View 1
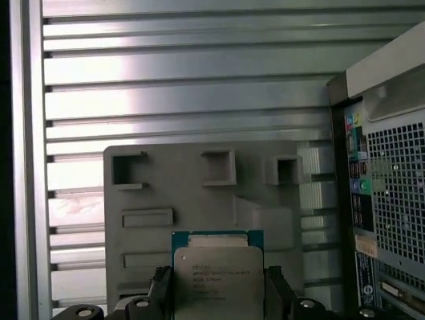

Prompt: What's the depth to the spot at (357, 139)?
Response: It's about 33.7 cm away.

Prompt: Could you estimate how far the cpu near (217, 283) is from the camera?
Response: It's about 15.1 cm away.

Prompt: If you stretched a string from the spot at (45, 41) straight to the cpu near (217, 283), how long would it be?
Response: 34.1 cm or so.

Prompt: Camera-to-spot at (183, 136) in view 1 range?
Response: Looks like 36.2 cm.

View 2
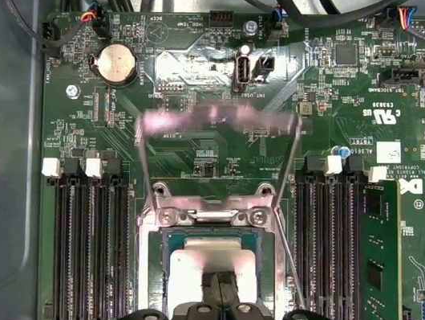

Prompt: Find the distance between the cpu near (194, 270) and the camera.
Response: About 15.9 cm.

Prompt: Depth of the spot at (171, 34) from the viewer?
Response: The depth is 17.0 cm.

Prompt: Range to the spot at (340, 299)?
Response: Looks like 16.8 cm.

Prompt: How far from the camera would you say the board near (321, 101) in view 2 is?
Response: The camera is 17.3 cm from the board near (321, 101) in view 2.

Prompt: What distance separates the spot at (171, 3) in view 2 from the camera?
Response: 18.6 cm.

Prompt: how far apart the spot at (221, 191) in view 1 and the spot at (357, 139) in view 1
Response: 15.4 cm or so.

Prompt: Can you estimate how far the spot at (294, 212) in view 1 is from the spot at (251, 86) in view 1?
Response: Around 15.2 cm.

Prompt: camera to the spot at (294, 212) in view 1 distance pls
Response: Close to 36.5 cm.

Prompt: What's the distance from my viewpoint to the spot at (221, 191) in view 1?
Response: The spot at (221, 191) in view 1 sits about 35.6 cm away.

